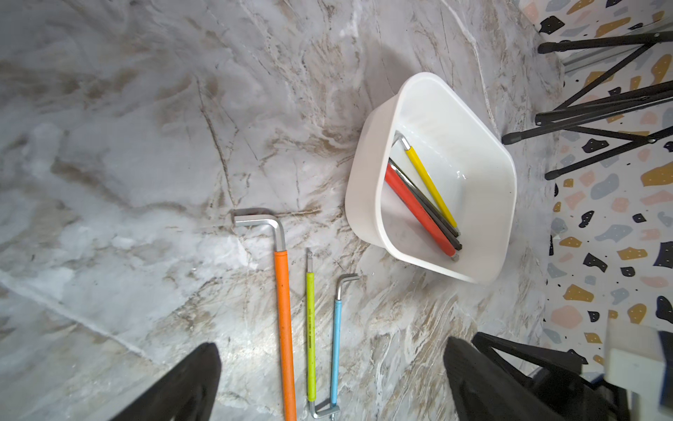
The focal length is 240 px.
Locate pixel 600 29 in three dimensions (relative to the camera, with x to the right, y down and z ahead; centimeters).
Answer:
(57.6, -38.3, 51.0)

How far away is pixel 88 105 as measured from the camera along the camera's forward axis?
14.3cm

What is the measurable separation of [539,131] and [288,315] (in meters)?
0.473

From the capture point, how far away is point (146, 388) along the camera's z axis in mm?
166

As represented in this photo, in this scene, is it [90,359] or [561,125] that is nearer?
[90,359]

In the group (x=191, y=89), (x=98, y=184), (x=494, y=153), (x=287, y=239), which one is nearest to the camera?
(x=98, y=184)

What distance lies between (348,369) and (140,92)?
296mm

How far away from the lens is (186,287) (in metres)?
0.176

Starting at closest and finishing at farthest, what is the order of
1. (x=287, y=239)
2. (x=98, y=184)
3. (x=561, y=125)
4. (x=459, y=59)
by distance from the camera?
(x=98, y=184) < (x=287, y=239) < (x=459, y=59) < (x=561, y=125)

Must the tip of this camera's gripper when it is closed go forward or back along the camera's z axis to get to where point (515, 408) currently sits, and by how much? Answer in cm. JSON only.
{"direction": "back", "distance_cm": 3.5}

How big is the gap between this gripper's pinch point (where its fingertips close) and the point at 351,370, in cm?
20.2

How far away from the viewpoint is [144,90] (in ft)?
0.514

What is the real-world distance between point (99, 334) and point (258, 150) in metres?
0.158

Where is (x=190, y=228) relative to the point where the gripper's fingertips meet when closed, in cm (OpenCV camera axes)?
(-10.5, -4.4, 8.0)

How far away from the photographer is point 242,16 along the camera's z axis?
185 mm

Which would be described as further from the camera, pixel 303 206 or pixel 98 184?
pixel 303 206

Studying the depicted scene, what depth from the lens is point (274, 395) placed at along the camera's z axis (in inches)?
8.59

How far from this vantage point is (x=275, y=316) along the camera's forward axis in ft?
0.703

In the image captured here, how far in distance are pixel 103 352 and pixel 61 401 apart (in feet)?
0.100

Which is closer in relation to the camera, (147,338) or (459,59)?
(147,338)

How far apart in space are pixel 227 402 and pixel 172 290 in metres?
0.101

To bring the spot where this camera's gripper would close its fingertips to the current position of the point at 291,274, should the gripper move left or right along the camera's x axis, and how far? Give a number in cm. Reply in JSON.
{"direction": "left", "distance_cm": 3.8}

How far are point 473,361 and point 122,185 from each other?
20.8 centimetres

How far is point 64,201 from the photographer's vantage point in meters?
0.140

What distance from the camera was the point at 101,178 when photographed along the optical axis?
14.8 cm

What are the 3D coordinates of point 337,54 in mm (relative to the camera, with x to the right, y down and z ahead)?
(5, -151, 232)

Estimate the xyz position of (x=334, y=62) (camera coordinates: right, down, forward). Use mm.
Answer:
(1, -143, 231)
